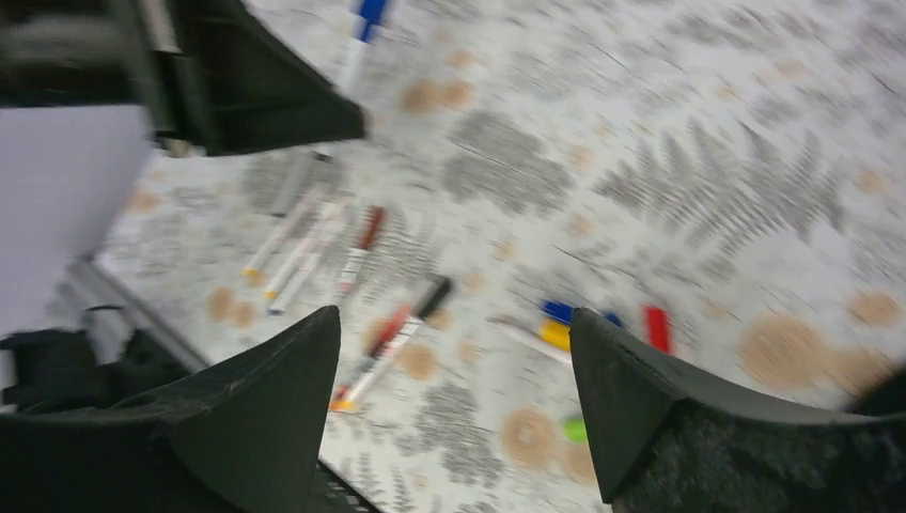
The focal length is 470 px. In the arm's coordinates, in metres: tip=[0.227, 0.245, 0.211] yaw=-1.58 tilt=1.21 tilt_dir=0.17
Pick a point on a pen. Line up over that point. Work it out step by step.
Pen: pixel (435, 289)
Going straight down, the gripper lands at: (578, 362)
Offset right in the image ≈ -0.111 m
Offset up in the image ≈ 0.061 m
Image right, in the arm's axes = (cos(yaw), sin(yaw)) = (cos(-1.58), sin(-1.58)) = (-0.009, -1.000)
Image up, in the arm's axes = (-sin(yaw), cos(yaw)) = (1.000, -0.009)
Move = offset right × image right + offset up × image up = -0.111 × (-0.009, -1.000) + 0.061 × (1.000, -0.009) = (0.062, 0.110) m
Target = tip + move = (0.227, 0.245) + (0.062, 0.110) = (0.289, 0.355) m
Distance to move = √(0.062² + 0.110²) = 0.126 m
Already lined up (within 0.02 m)? 0.126 ≥ 0.02, so no
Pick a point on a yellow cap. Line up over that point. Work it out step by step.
Yellow cap: pixel (555, 331)
Going straight down, the gripper lands at: (578, 362)
Offset right in the image ≈ -0.013 m
Offset up in the image ≈ 0.021 m
Image right, in the arm's axes = (cos(yaw), sin(yaw)) = (cos(-1.58), sin(-1.58)) = (-0.009, -1.000)
Image up, in the arm's axes = (-sin(yaw), cos(yaw)) = (1.000, -0.009)
Move = offset right × image right + offset up × image up = -0.013 × (-0.009, -1.000) + 0.021 × (1.000, -0.009) = (0.021, 0.013) m
Target = tip + move = (0.227, 0.245) + (0.021, 0.013) = (0.248, 0.258) m
Distance to move = √(0.021² + 0.013²) = 0.025 m
Already lined up (within 0.02 m)? 0.025 ≥ 0.02, so no
